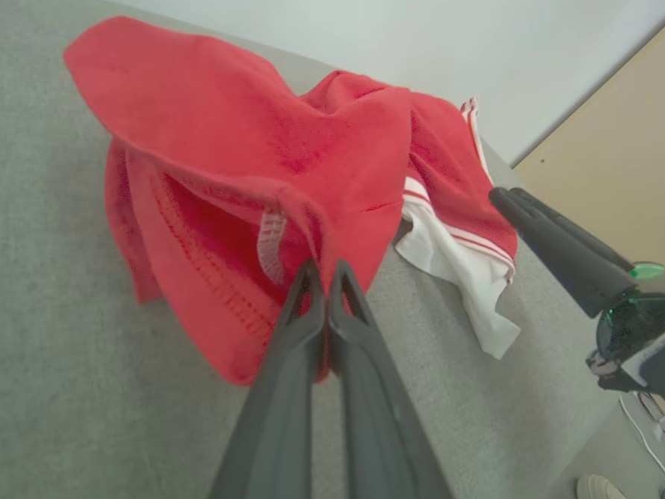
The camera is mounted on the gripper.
Operator: Tell me the distance from the camera to pixel (522,18). Round it.
Robot: Around 80 centimetres.
Operator: Which would the camera see as farther away: pixel (532,45) or pixel (529,92)?
Robot: I think pixel (529,92).
Operator: What depth would a depth sensor at the camera report for pixel (89,294)? Round it.
Robot: It's about 15 centimetres away.
Operator: In the actual world, pixel (453,385) is how far from pixel (89,294)? Round it.
Robot: Around 23 centimetres.
